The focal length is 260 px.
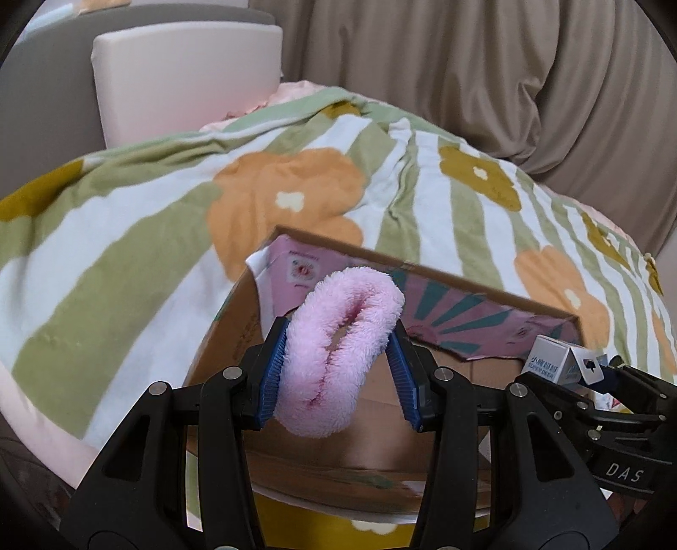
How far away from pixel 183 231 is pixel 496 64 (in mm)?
970

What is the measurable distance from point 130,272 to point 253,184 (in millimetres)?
212

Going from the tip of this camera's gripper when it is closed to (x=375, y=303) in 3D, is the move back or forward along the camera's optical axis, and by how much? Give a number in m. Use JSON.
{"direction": "back", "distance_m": 0.029}

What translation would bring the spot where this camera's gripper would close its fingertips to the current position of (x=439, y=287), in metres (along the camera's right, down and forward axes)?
(0.082, -0.011, 0.068)

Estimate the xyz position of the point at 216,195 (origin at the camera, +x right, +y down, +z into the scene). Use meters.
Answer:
(-0.151, -0.077, 0.289)

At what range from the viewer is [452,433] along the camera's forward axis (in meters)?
0.049

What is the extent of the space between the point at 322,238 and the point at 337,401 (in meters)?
0.135

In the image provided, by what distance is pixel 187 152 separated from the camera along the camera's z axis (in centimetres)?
31.0

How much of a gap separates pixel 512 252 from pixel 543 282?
84mm

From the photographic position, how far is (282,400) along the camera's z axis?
8.5 centimetres

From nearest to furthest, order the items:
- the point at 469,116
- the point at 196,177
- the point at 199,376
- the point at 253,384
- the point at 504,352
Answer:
1. the point at 253,384
2. the point at 199,376
3. the point at 504,352
4. the point at 196,177
5. the point at 469,116

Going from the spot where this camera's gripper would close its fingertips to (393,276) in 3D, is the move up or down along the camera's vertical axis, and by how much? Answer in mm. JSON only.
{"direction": "up", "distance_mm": 20}

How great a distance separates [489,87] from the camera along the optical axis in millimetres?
634

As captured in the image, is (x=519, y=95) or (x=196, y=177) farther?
(x=519, y=95)

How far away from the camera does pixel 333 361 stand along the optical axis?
3.64 inches

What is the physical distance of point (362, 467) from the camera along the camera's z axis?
6.51 inches

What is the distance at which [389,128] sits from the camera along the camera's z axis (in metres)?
0.641

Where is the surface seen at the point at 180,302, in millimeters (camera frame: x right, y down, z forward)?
(-139, 39, 197)

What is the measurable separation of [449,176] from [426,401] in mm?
567

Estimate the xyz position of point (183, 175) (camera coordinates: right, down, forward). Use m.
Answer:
(-0.196, -0.104, 0.275)

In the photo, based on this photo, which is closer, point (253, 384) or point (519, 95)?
point (253, 384)

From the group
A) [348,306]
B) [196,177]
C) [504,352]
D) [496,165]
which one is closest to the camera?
[348,306]

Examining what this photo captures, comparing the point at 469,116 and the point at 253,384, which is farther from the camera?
the point at 469,116

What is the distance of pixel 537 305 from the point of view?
184 millimetres

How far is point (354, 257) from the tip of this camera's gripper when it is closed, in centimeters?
8.1

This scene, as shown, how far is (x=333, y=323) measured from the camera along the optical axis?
0.098 metres

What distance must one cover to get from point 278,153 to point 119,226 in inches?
11.43
